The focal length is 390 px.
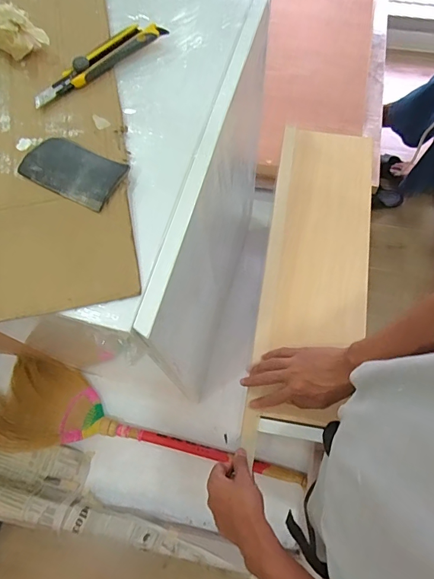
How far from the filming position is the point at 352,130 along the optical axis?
1.160 metres

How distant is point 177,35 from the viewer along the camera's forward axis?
54.3 cm

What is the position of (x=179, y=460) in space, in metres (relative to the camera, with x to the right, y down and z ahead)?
(-0.090, 0.415, 0.966)

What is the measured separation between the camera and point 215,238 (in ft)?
3.429

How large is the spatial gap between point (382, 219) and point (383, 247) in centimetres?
12.7

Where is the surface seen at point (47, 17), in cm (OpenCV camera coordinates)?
(-23.9, -38.4, 55.7)

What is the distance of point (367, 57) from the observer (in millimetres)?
1230

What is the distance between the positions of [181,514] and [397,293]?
108.7 cm

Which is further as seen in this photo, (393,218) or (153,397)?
(393,218)

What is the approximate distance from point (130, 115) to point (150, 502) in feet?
2.816

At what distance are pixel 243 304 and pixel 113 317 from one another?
0.670 metres

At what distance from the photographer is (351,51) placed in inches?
48.13

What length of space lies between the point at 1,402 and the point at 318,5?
1496 mm

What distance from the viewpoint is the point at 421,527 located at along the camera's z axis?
276 mm

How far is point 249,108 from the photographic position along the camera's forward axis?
0.820 m

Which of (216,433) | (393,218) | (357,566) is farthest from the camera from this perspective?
(393,218)

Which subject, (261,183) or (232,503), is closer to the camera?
(232,503)

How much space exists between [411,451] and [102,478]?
2.789 feet

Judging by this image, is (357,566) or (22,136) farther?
(22,136)

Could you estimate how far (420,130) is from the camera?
4.479ft

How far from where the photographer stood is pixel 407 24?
1.799 m

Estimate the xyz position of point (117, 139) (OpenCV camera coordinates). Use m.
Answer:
(-0.121, -0.183, 0.482)

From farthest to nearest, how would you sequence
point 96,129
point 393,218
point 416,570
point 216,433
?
1. point 393,218
2. point 216,433
3. point 96,129
4. point 416,570
